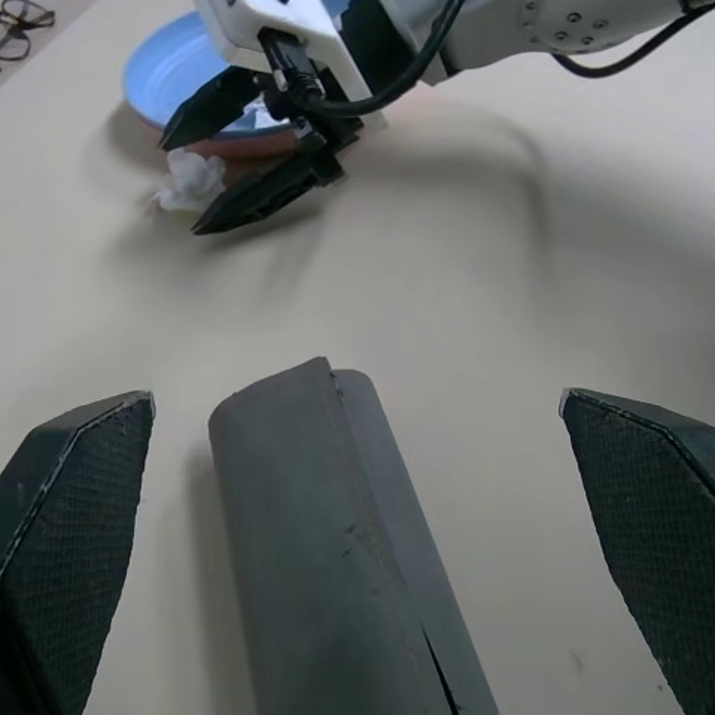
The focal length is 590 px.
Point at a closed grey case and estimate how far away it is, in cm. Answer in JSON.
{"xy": [343, 559], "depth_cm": 16.3}
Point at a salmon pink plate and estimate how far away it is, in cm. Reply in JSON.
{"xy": [252, 143], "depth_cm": 33.3}
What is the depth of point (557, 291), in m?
0.254
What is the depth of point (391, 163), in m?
0.335
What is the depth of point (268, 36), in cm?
22.5
